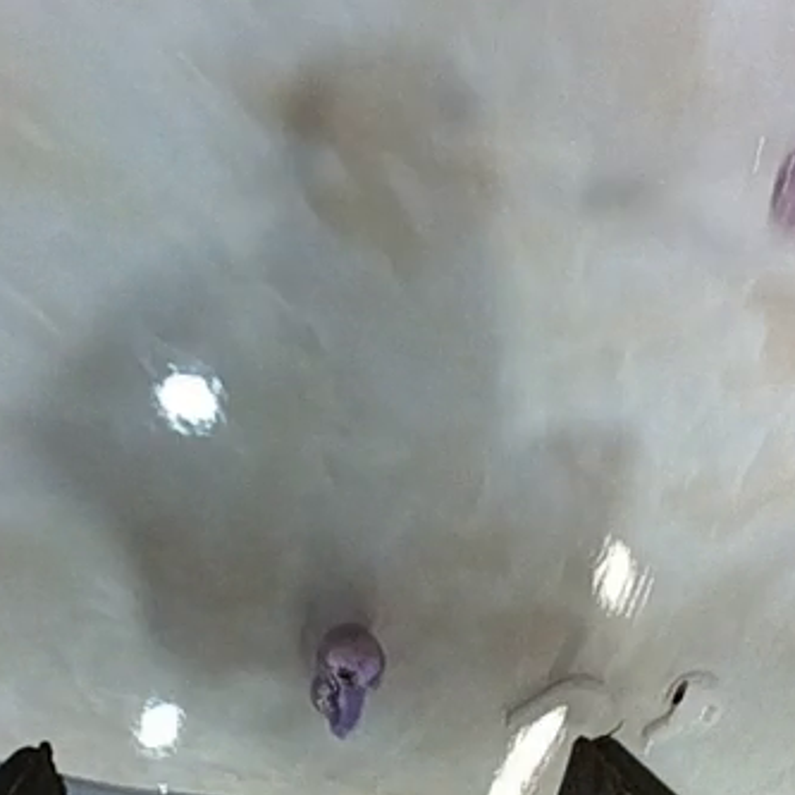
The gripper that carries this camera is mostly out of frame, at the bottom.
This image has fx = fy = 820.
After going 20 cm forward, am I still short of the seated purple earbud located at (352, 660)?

nope

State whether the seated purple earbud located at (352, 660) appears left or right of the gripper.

right

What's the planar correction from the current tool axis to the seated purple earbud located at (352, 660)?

right 1.2 cm, down 7.3 cm

